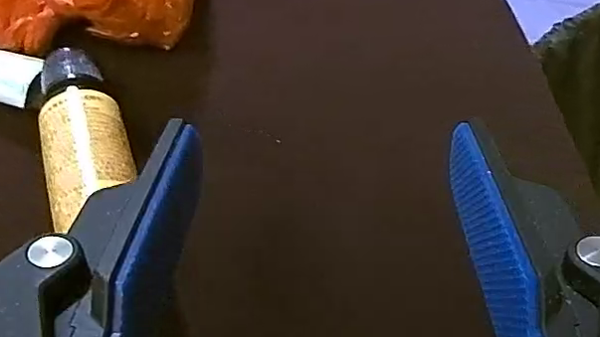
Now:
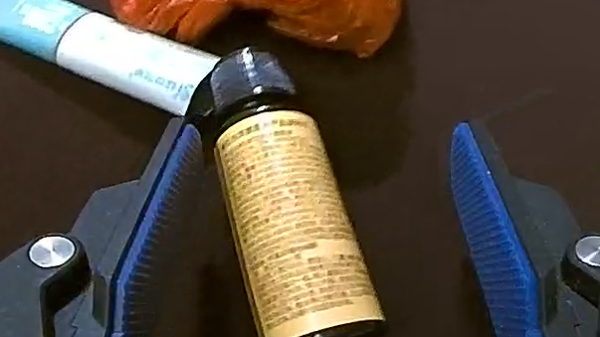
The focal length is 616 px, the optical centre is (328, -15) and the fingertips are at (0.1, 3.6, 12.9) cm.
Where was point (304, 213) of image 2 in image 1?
[94, 163]
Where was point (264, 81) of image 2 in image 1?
[75, 71]
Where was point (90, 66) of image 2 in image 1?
out of view
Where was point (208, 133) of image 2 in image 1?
[36, 116]
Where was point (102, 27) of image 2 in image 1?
out of view
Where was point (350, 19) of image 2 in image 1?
[142, 15]
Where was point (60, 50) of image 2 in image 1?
out of view
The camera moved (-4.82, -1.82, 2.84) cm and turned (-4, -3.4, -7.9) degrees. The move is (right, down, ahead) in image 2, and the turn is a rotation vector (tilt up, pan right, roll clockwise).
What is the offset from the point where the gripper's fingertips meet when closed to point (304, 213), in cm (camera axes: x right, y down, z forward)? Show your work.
Same point in image 1: (94, 163)
Lens distortion: too large to triangulate
Depth by eye ≈ 11.0 cm
Right of the camera ≈ -0.5 cm
Down from the camera ≈ 4.3 cm
Offset = (right, down, depth) - fingertips = (-0.5, 4.3, 11.0) - (0.1, 3.6, 12.9) = (-0.6, 0.7, -1.9) cm
Between the fingers? yes
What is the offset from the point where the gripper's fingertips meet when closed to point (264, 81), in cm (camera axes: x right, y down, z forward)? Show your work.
Same point in image 1: (75, 71)
Lens distortion: too large to triangulate
Depth by eye ≈ 13.2 cm
Right of the camera = (x - centre x) * depth / focal length = (264 - 328) * 13.2 / 616 = -1.4 cm
Down from the camera = (y - centre y) * depth / focal length = (81 - (-15)) * 13.2 / 616 = 2.1 cm
Offset = (right, down, depth) - fingertips = (-1.4, 2.1, 13.2) - (0.1, 3.6, 12.9) = (-1.5, -1.5, 0.3) cm
Between the fingers? maybe
